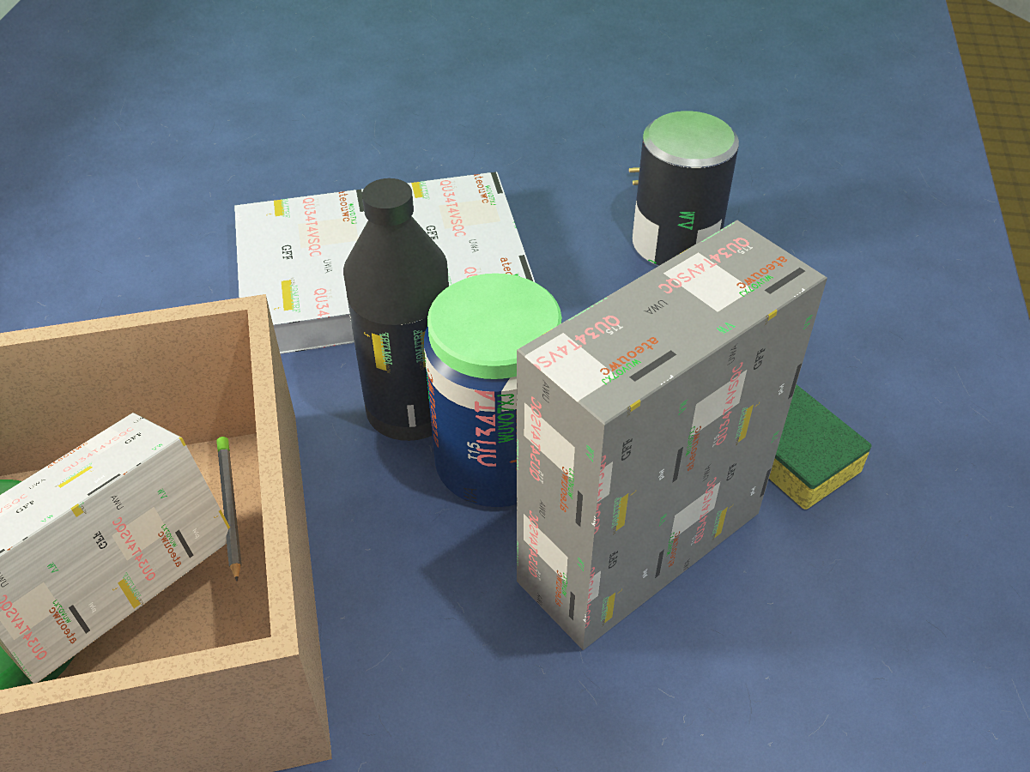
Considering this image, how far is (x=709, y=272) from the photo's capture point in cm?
53.7

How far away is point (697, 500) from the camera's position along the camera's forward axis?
0.600m

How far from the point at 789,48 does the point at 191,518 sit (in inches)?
32.37

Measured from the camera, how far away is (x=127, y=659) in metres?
0.614

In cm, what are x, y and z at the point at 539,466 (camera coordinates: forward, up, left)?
(54.3, -4.2, -1.3)

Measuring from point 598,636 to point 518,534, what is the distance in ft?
0.263

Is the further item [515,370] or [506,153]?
[506,153]

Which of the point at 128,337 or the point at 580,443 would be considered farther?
the point at 128,337

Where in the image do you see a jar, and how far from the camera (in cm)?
(481, 380), 60.3 cm

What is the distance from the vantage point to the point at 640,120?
100.9cm

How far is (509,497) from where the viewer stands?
2.230ft

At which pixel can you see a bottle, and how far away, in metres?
(393,309), 0.639 metres

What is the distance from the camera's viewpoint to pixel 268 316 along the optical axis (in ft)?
2.130

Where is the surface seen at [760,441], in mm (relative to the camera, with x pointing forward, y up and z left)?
(612, -33, -146)

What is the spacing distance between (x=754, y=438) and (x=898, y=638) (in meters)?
0.156

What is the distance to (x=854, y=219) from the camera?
90.3 centimetres

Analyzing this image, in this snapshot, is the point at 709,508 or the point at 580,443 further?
the point at 709,508

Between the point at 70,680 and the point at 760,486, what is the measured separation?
412mm

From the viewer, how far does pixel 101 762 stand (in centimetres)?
52.1
